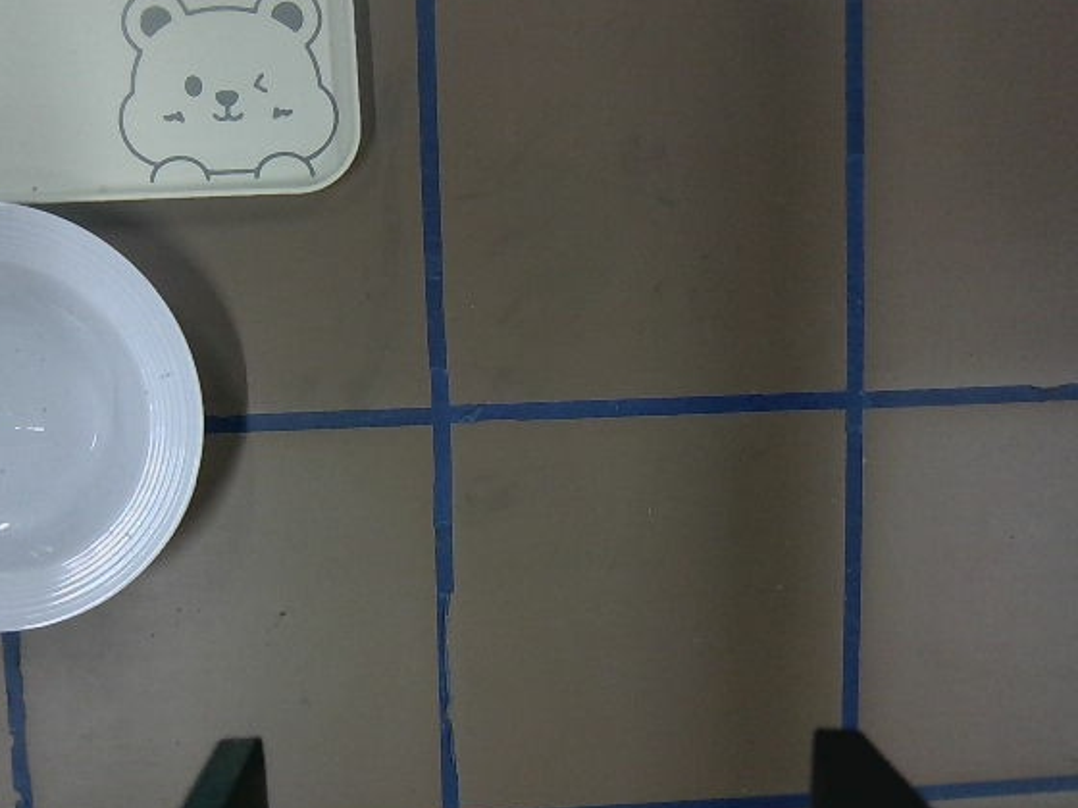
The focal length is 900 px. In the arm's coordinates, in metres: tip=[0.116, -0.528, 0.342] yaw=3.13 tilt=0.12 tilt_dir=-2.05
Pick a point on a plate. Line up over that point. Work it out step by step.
Plate: pixel (10, 414)
Going straight down, the gripper lands at: (458, 529)
Offset right in the picture: about -0.243 m
Offset up in the picture: about 0.070 m
Picture right, in the arm's axes = (cos(yaw), sin(yaw)) = (cos(3.13), sin(3.13)) = (-1.000, 0.012)
Picture up, in the arm's axes = (-sin(yaw), cos(yaw)) = (-0.012, -1.000)
Move = offset right * picture right + offset up * picture up = -0.243 * (-1.000, 0.012) + 0.070 * (-0.012, -1.000) = (0.242, -0.073) m
Goal = tip + move = (0.116, -0.528) + (0.242, -0.073) = (0.358, -0.601) m
Length of the move = sqrt(0.242^2 + (-0.073)^2) = 0.253 m
Lined up to begin with (within 0.02 m)? 0.253 >= 0.02, so no
